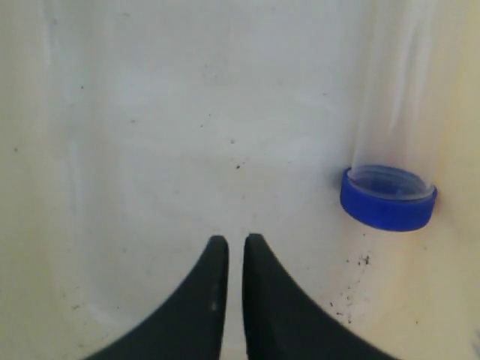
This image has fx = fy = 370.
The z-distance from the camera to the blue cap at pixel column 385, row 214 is 13.4 cm.
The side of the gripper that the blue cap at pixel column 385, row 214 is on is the right.
